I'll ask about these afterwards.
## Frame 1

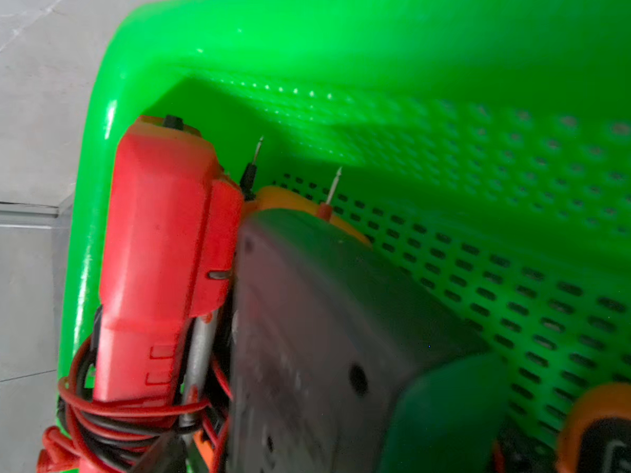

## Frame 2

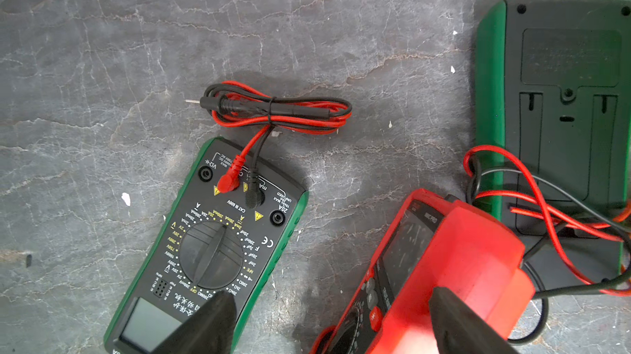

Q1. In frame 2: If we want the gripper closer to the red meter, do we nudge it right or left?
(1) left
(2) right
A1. (2) right

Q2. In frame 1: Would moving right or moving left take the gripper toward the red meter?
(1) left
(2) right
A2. (1) left

